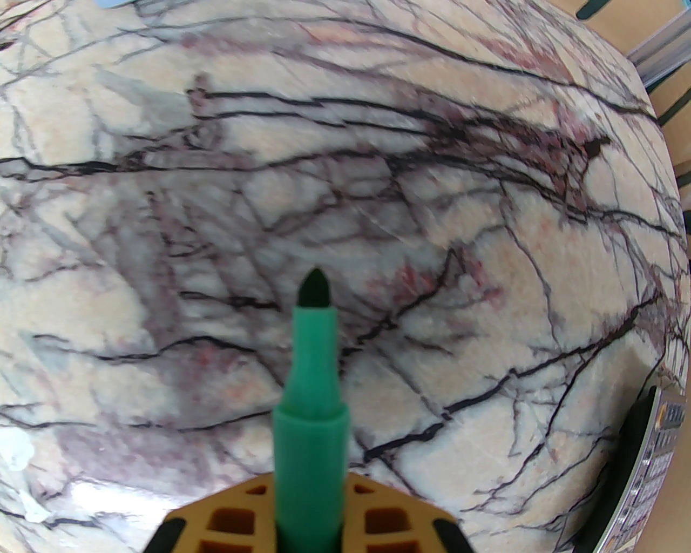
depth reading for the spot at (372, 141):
6 inches.
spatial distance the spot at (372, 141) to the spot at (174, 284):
4 inches.
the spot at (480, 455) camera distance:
5 inches.
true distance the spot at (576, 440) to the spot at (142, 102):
11 inches.
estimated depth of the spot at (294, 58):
6 inches.
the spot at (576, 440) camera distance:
6 inches.
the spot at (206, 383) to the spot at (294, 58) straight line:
6 inches.
